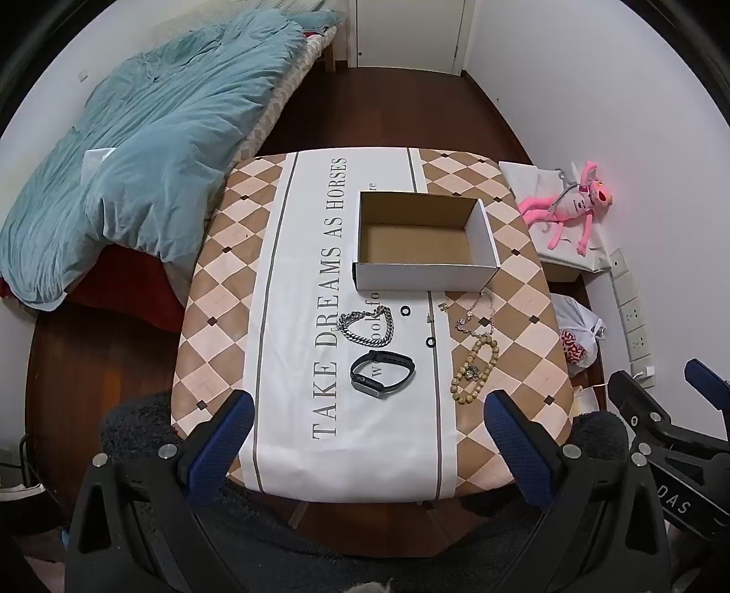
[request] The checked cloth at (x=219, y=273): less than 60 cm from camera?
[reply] yes
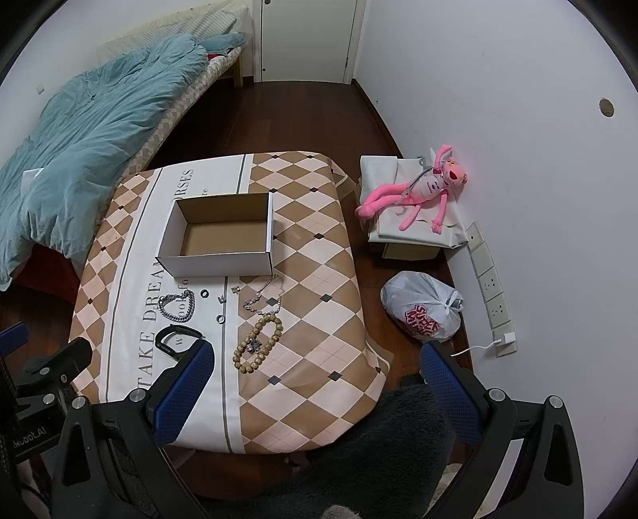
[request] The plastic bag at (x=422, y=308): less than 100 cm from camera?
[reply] yes
